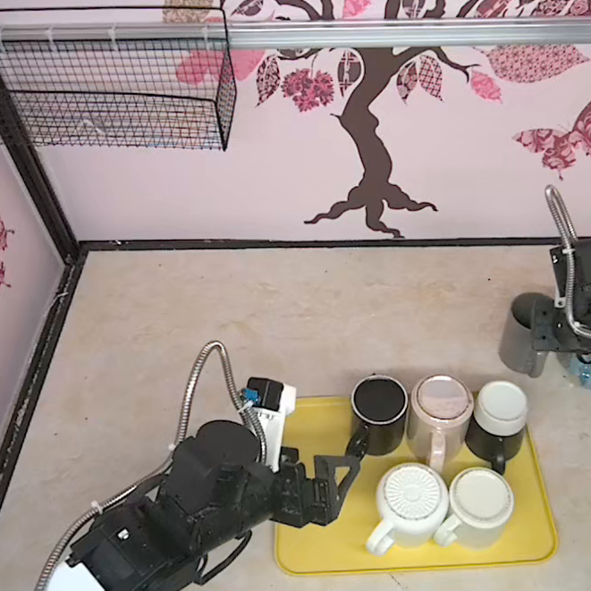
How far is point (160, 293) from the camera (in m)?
1.163
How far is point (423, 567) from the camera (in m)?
0.840
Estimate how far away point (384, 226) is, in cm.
125.2
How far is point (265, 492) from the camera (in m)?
0.634
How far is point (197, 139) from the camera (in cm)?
89.3
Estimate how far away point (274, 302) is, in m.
1.149
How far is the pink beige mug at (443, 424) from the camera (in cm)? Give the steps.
Endpoints: (443, 373), (443, 475)
Physical size ≈ 13.8 cm
Apparent size = 475 − 373 = 102 px
Focal length ≈ 650 px
Distance from the camera = focal length × physical size ÷ apparent size = 650 × 13.8 ÷ 102 = 87.9 cm
